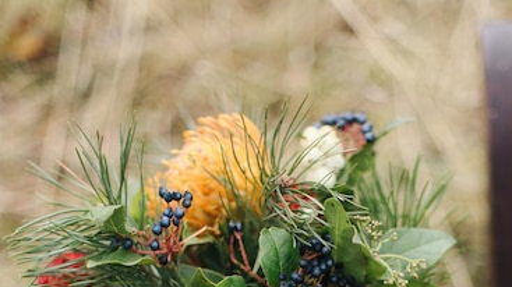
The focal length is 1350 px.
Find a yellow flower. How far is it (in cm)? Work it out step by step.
Location: (215, 170)
Edges: (149, 213), (257, 128)
Size in pixels = sqrt((257 - 149)**2 + (213 - 128)**2) = 137 px
Actual size ~ 8.7 cm
Depth = focal length * actual size / size in pixels = 1350 * 8.7 / 137 = 85.7 cm
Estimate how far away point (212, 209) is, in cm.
85.9
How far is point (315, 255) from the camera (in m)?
0.816
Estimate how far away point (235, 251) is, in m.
0.869
